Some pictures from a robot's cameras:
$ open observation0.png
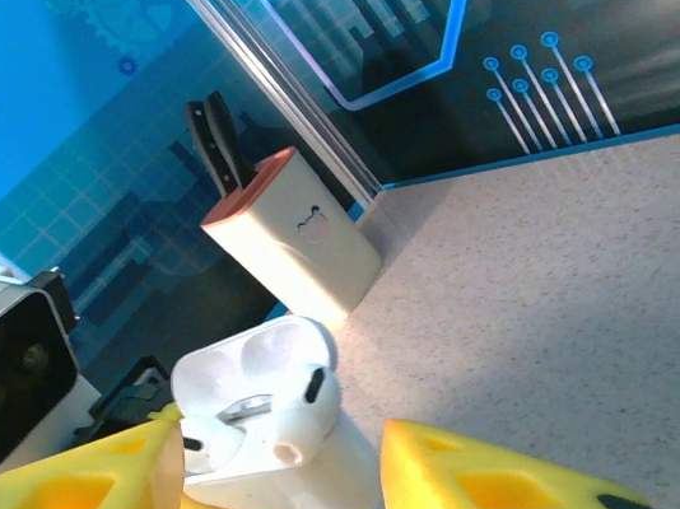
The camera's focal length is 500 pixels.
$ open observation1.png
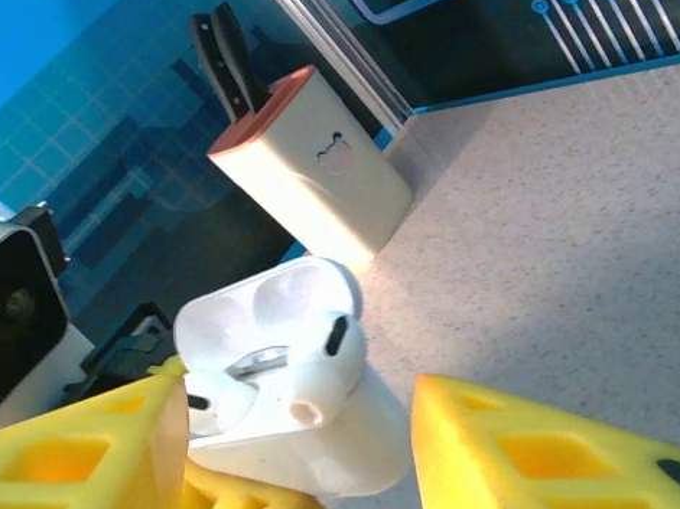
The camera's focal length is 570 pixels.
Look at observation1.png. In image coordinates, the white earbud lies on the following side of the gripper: left.
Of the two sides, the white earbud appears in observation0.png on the left.
